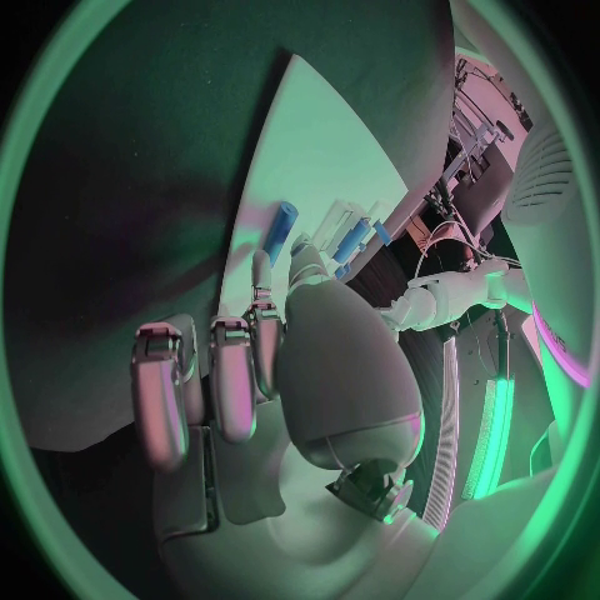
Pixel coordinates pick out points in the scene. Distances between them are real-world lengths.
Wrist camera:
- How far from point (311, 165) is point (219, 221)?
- 7.3 cm
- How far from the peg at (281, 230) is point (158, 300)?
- 10.3 cm
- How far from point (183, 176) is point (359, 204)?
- 20.5 cm
